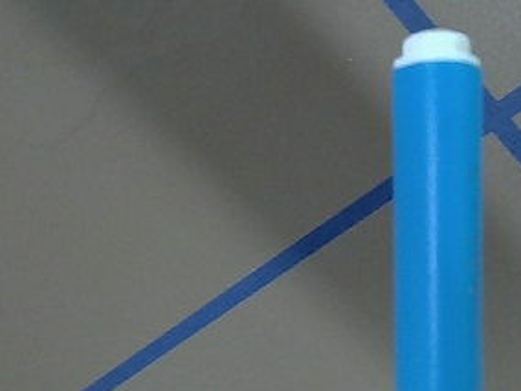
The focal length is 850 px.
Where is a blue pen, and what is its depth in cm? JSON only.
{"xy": [437, 70], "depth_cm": 12.7}
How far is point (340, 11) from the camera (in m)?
0.344
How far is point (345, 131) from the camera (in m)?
0.375
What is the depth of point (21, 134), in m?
0.385
